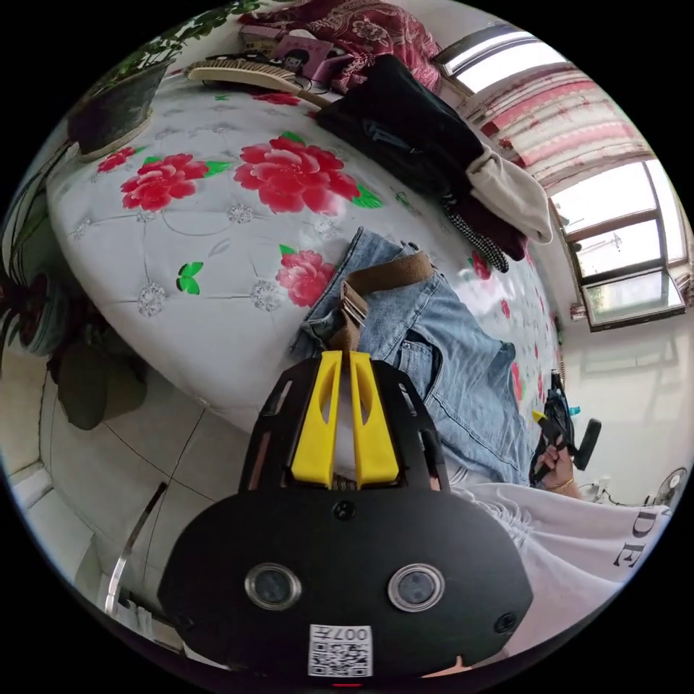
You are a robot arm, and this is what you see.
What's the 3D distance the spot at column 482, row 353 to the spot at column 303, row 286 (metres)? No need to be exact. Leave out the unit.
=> 0.33
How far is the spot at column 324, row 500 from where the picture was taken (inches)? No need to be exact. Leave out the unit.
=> 2
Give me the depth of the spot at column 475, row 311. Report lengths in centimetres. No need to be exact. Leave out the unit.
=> 44
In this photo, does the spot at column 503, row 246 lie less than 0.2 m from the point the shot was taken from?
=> No.
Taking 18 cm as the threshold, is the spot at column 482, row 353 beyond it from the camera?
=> Yes.
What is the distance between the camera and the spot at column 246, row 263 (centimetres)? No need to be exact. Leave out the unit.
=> 20
